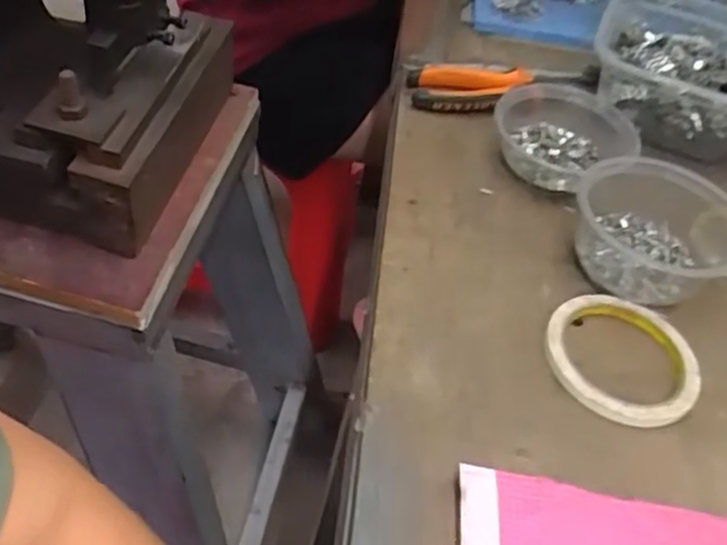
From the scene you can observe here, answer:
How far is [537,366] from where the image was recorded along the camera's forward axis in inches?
19.83

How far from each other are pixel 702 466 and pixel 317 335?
911 mm

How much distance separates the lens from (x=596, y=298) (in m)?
0.535

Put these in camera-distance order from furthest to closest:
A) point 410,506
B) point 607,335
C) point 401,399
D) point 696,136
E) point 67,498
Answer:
point 696,136 > point 607,335 > point 401,399 > point 410,506 > point 67,498

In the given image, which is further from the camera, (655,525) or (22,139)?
(22,139)

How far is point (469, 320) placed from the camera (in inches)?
20.61

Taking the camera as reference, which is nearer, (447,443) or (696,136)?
(447,443)

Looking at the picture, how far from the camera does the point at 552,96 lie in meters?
0.658

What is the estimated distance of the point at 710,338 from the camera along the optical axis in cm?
53.5

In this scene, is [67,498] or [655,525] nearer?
[67,498]

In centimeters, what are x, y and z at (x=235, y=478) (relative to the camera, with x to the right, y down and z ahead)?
(-20.0, 31.7, 112.4)

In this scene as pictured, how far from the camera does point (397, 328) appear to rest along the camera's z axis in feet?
1.652

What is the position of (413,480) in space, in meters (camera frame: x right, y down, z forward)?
(0.027, 0.119, 0.431)

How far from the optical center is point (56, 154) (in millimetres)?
501

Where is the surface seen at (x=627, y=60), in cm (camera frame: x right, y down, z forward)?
(23.6, -19.3, 67.5)

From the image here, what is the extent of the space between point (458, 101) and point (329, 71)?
269mm

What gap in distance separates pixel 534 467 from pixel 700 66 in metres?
0.435

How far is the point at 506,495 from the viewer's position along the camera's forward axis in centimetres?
42.0

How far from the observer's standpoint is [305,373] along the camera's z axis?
1.050 metres

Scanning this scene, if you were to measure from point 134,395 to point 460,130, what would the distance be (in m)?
0.368

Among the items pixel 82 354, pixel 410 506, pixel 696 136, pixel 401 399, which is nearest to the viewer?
pixel 410 506

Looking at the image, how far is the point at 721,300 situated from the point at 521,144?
193 mm

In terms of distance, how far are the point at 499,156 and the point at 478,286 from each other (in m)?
0.138
